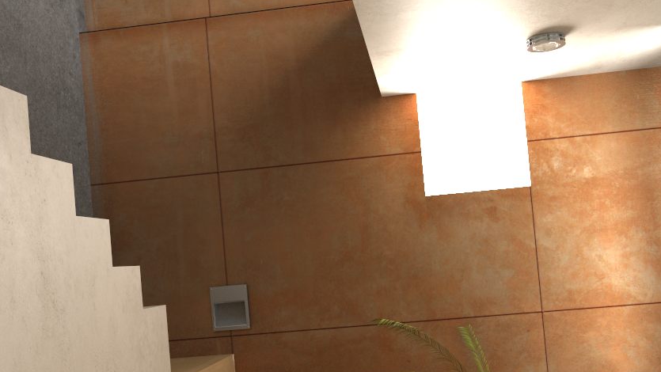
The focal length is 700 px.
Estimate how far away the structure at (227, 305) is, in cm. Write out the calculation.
Endpoints: (230, 285), (230, 330)
Real size ~ 26.8 cm
Size in pixels = 330 - 285 = 45 px
Distance = focal length * real size / size in pixels = 700 * 26.8 / 45 = 416.9 cm
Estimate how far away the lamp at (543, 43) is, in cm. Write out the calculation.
Endpoints: (526, 45), (565, 39)
Real size ~ 17.8 cm
Size in pixels = sqrt((565 - 526)**2 + (45 - 39)**2) = 39 px
Distance = focal length * real size / size in pixels = 700 * 17.8 / 39 = 319.5 cm
